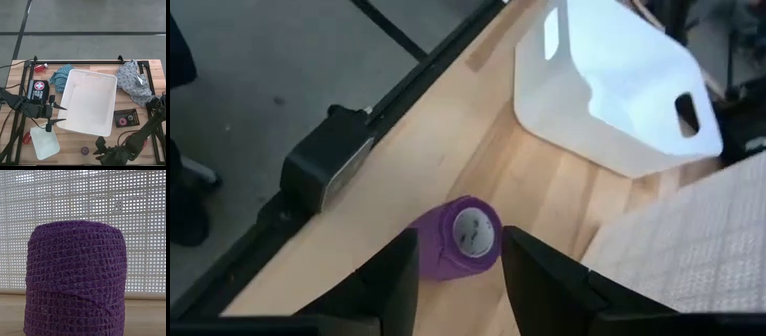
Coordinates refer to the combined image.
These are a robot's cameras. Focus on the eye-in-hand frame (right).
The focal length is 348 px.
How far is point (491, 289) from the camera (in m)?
0.252
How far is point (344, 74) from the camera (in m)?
1.205
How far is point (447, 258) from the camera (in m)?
0.191
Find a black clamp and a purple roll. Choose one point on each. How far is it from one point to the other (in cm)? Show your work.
Black clamp: pixel (328, 159), depth ≈ 17.3 cm
Purple roll: pixel (458, 238), depth ≈ 19.4 cm
Gap in the image plane ≈ 7.9 cm
Depth gap = 19.4 - 17.3 = 2.1 cm
Straight-line distance = sqrt(gap in the image plane^2 + depth gap^2) = sqrt(7.9^2 + 2.1^2) = 8.2 cm
